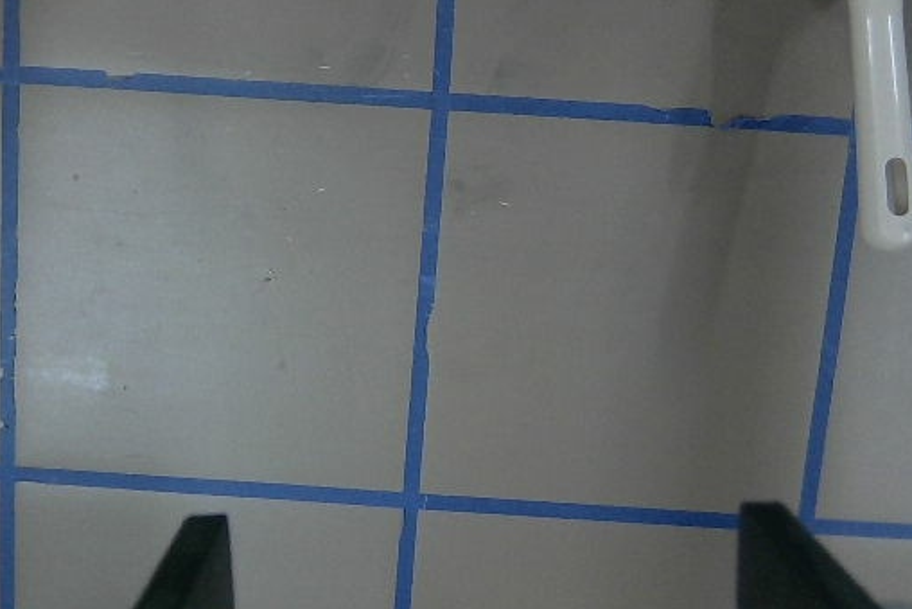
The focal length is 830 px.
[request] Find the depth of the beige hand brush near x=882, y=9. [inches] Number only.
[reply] 16.0
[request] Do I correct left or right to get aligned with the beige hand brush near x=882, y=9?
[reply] right
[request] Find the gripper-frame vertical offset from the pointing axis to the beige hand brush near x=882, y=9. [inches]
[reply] 5.4 up
